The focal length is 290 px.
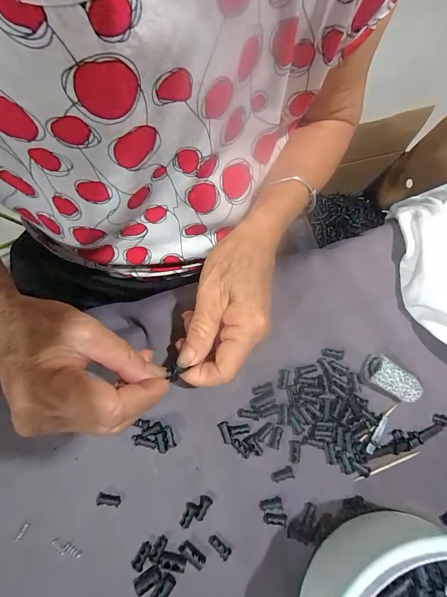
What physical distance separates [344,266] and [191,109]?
0.19 meters

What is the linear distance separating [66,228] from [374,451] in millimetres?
319

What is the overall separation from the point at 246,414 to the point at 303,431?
49 mm

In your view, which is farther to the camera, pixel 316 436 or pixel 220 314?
pixel 316 436

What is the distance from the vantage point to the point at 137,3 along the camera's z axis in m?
0.13

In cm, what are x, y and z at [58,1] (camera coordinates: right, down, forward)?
(-7.0, -12.6, 12.4)

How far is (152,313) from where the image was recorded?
0.27 metres

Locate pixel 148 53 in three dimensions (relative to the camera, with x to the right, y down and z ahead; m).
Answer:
(-0.038, -0.124, 0.148)

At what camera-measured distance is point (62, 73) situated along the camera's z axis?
14.6cm

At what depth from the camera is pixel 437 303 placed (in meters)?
0.25

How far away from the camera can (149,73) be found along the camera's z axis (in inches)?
6.20

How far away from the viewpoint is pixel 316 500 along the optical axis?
0.23 m

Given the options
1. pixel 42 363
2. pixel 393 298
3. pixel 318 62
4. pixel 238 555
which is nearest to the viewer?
pixel 42 363

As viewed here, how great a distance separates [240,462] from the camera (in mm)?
239

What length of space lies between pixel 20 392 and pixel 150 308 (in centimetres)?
13.4

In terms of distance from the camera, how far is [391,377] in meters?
0.24

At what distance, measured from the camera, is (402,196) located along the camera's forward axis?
29.16 inches

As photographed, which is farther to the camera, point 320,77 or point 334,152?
point 334,152

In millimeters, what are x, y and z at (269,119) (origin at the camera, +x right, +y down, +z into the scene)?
(34, -133, 217)

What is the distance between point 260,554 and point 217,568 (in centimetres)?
3.4

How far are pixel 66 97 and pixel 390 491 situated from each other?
0.35 m

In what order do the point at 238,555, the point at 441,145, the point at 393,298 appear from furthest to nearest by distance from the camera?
the point at 441,145 > the point at 393,298 > the point at 238,555
